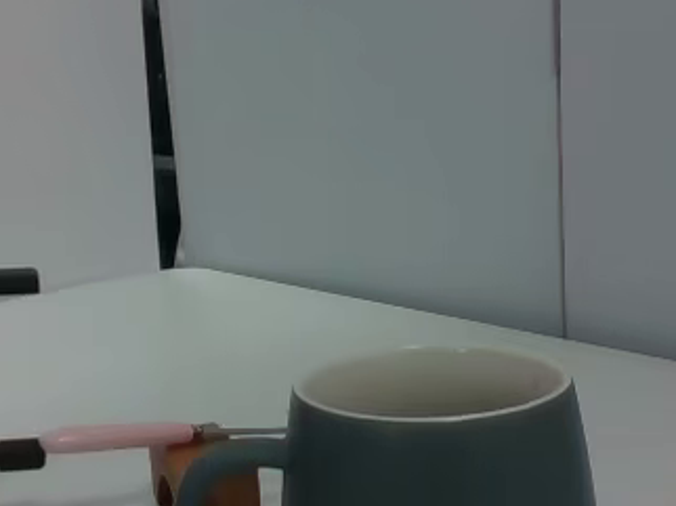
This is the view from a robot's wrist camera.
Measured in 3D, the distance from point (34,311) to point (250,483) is 19.0 inches.
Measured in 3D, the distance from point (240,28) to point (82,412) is 15.2 inches.
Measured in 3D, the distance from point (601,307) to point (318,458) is 16.5 inches.
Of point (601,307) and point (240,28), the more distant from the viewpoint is point (240,28).
